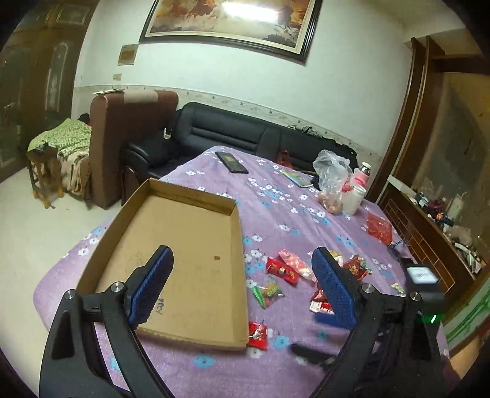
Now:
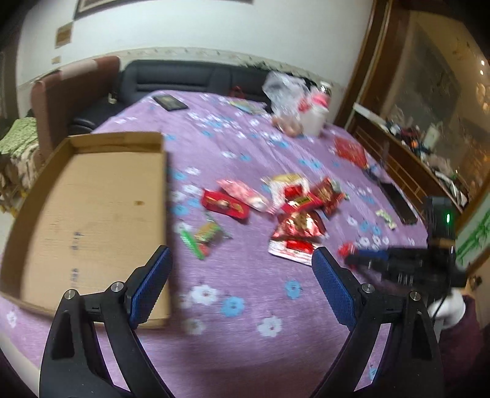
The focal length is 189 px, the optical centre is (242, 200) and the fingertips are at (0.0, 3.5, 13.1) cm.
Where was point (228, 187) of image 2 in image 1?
[286, 258]
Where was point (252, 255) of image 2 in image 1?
[297, 309]
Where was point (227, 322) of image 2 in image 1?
[276, 352]
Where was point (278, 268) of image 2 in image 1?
[313, 320]
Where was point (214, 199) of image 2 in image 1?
[276, 266]
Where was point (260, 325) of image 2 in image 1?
[297, 356]
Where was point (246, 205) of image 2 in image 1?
[297, 273]
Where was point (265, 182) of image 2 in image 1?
[310, 255]
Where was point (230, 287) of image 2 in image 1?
[281, 329]
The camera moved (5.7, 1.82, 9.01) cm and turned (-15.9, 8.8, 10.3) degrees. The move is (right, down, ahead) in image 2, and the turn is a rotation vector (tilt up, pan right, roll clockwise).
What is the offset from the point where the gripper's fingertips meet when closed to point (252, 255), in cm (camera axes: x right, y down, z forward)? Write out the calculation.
Match in image 1: (297, 309)
Lens distortion: too large to triangulate
Estimated depth ≈ 21.6 cm
Right of the camera ≈ 1.1 cm
Down from the camera ≈ 6.5 cm
From the fingertips = (right, down, depth) − fingertips = (1.1, 6.5, 21.6) − (0.0, 3.5, 13.1) = (1.1, 3.0, 8.5) cm
If I closed now, would that point be between the fingertips? no
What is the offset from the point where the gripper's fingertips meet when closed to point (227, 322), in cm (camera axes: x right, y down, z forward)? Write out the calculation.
Match in image 1: (276, 352)
Lens distortion: too large to triangulate
Estimated depth ≈ 15.1 cm
Right of the camera ≈ -1.4 cm
Down from the camera ≈ 11.6 cm
From the fingertips = (right, down, depth) − fingertips = (-1.4, 11.6, 15.1) − (0.0, 3.5, 13.1) = (-1.4, 8.1, 2.0) cm
If I closed now, would that point be between the fingertips? no
